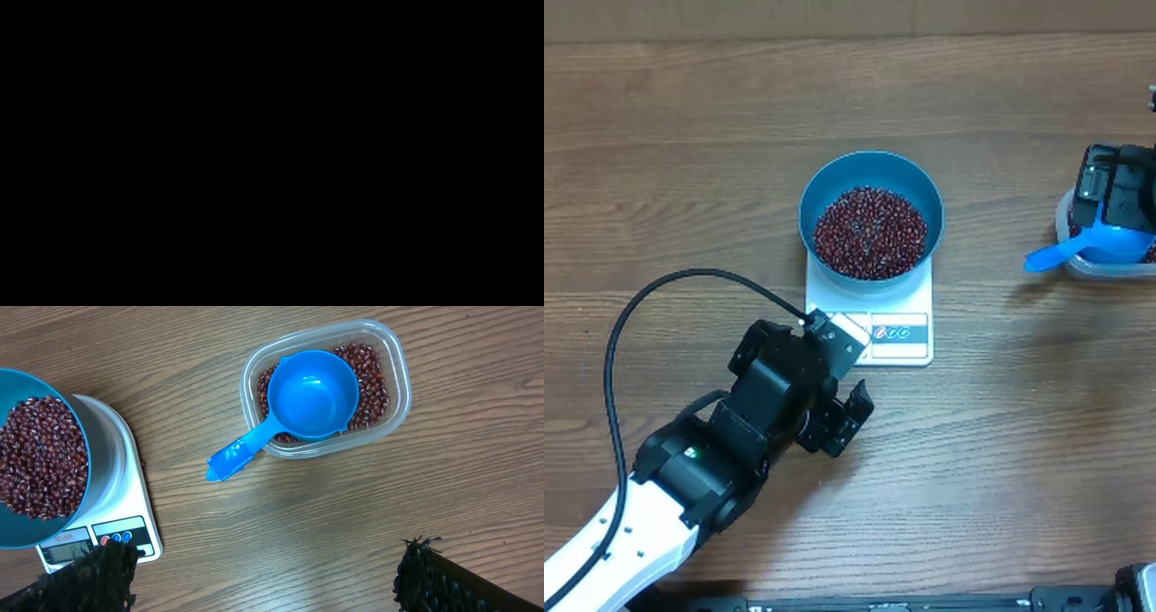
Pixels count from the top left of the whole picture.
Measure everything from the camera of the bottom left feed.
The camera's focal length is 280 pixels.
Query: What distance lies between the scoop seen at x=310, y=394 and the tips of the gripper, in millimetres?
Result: Close to 240 millimetres.
